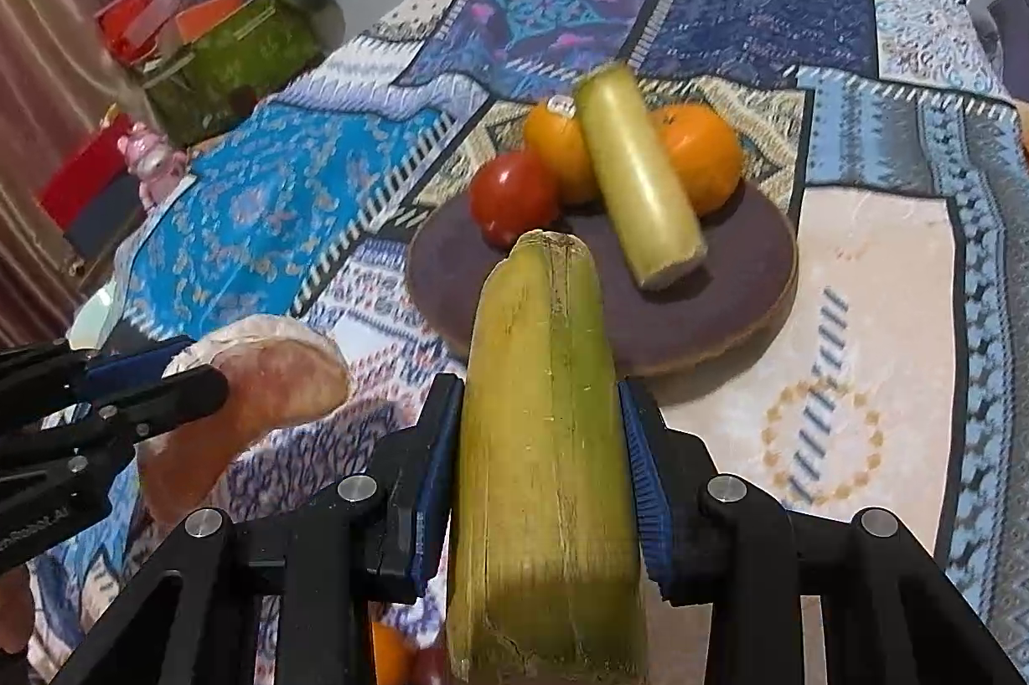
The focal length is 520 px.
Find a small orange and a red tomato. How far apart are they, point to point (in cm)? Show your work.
Small orange: at (552, 132), depth ≈ 26.7 cm
Red tomato: at (510, 189), depth ≈ 25.8 cm
Difference in the image plane ≈ 3.8 cm
Depth difference = 26.7 − 25.8 = 0.9 cm
Total distance = √(difference in the image plane² + depth difference²) = √(3.8² + 0.9²) = 3.9 cm
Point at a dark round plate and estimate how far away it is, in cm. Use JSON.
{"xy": [743, 290], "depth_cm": 21.7}
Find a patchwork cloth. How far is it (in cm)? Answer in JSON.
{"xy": [925, 378], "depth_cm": 17.2}
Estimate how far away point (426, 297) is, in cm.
23.8
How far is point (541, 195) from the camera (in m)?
0.26
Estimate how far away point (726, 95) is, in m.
0.34
